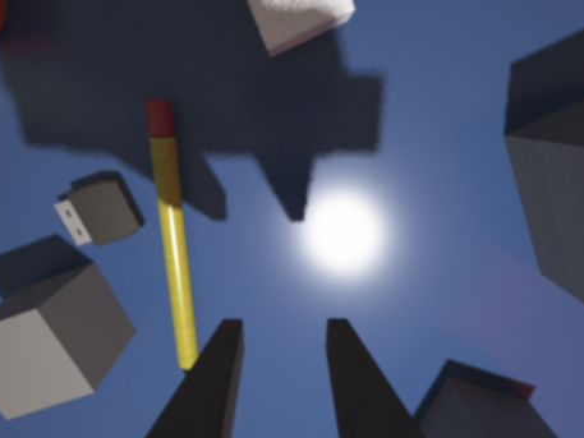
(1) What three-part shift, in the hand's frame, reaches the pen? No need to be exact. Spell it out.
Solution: Left by five centimetres; up by two centimetres; forward by five centimetres
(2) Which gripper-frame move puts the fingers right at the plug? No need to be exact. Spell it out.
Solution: Left by eight centimetres; up by two centimetres; forward by six centimetres
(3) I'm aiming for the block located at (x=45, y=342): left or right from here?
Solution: Left
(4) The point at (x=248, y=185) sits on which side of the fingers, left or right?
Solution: Left
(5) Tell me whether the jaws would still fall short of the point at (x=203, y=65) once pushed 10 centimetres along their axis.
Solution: No
